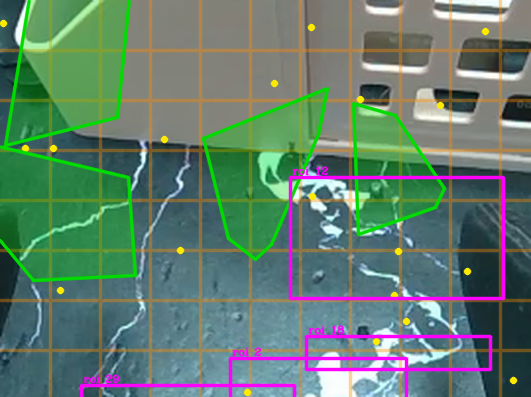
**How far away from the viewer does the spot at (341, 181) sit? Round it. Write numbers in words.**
twenty centimetres

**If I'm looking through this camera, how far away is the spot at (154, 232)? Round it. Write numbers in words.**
twenty centimetres

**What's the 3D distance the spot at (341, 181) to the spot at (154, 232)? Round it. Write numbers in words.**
five centimetres

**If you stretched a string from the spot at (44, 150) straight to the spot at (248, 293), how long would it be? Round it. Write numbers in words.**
seven centimetres

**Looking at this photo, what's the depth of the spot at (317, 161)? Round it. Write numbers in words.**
twenty-one centimetres

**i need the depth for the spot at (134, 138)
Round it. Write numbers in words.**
twenty-one centimetres

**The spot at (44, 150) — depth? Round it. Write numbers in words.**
twenty-one centimetres

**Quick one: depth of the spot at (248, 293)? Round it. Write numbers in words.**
nineteen centimetres

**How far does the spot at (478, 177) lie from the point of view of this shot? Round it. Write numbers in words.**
twenty centimetres

